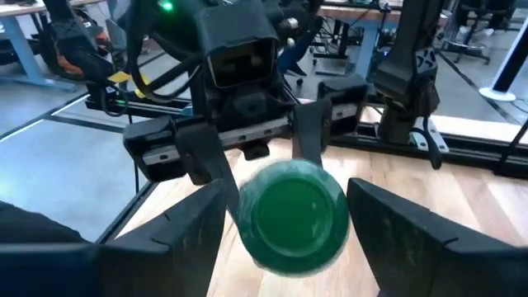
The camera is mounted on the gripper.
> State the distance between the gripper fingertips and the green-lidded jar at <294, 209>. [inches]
approximately 0.5 in
